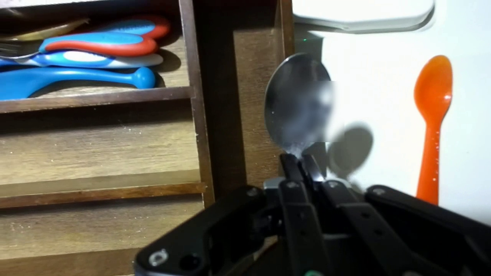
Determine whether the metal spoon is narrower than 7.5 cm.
Yes
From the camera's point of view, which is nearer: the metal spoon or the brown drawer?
metal spoon
